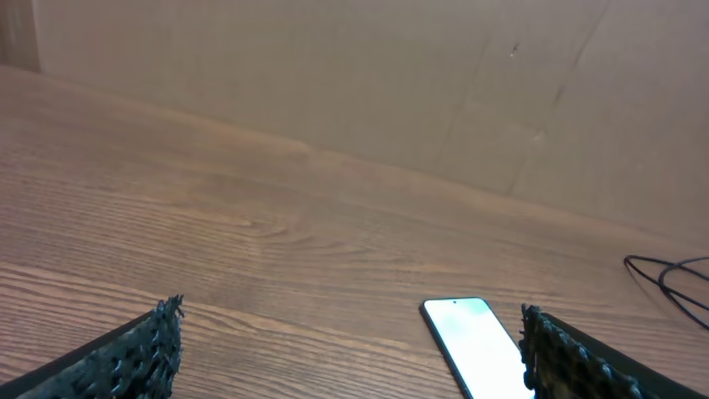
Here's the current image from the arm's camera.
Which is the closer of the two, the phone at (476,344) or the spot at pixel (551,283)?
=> Should be the phone at (476,344).
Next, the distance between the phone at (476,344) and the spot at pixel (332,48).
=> Just about 45.7 centimeters.
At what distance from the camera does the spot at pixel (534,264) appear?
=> Around 47.3 centimeters.
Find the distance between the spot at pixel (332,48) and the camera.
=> 55.6 centimeters or so.
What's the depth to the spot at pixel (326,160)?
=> 58.2 centimeters from the camera.
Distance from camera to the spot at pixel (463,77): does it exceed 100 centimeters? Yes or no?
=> no
